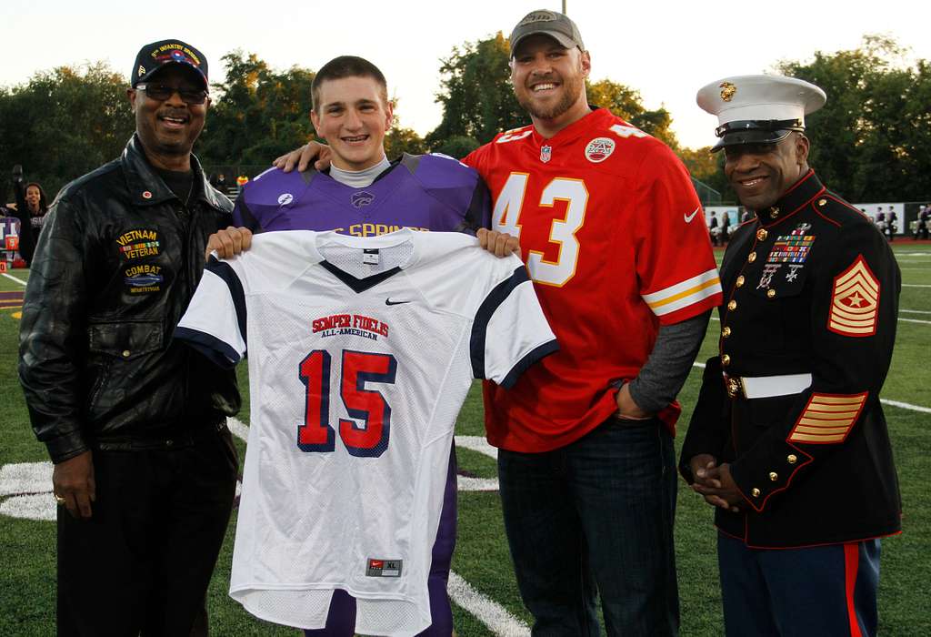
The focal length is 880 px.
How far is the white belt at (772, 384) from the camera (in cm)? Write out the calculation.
Opposite edges: (742, 388), (811, 384)
Actual size: about 19.9 cm
Apparent size = sqrt((811 - 742)^2 + (388 - 384)^2) = 69 px
Depth = focal length * actual size / apparent size = 880 * 19.9 / 69 = 253.8 cm
